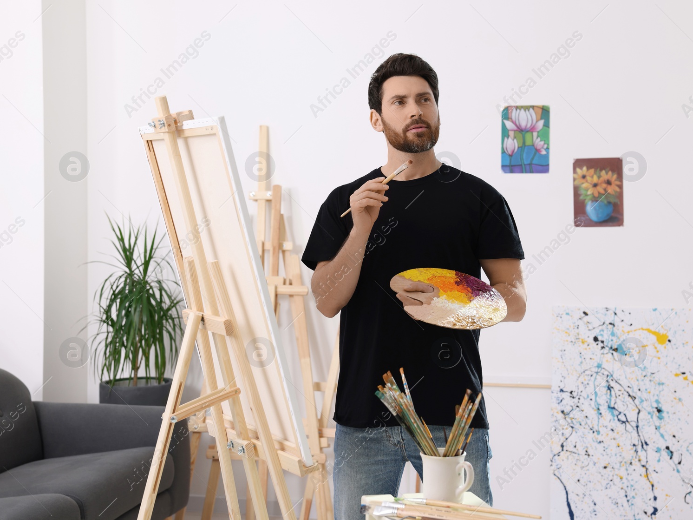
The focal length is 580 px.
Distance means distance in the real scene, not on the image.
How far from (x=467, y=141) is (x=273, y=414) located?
1.79 meters

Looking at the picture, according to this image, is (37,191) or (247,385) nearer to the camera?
(247,385)

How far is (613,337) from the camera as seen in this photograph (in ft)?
8.67

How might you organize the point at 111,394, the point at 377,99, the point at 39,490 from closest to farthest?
the point at 377,99, the point at 39,490, the point at 111,394

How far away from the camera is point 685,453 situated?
2.53 m

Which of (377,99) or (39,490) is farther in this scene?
(39,490)

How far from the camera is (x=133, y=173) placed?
10.2 feet

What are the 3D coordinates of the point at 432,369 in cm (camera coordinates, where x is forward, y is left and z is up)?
(139, -21, -26)

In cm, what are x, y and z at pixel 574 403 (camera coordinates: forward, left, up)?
(265, -105, -66)

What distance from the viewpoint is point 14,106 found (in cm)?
292

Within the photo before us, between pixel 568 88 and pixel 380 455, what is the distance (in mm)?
2094

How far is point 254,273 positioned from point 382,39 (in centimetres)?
187

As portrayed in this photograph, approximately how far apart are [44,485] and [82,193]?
1579 mm

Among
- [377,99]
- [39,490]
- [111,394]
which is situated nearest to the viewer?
[377,99]

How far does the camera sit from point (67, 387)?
9.93 ft

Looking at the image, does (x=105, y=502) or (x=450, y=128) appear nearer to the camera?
(x=105, y=502)

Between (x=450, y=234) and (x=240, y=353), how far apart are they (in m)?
0.62

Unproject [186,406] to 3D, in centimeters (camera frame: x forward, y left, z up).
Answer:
(155, 43, -39)

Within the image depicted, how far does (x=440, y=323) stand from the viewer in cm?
124

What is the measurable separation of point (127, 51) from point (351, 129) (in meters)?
1.29

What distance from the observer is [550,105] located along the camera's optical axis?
2737 millimetres

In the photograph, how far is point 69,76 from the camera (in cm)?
305

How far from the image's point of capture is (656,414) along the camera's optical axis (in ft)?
8.40
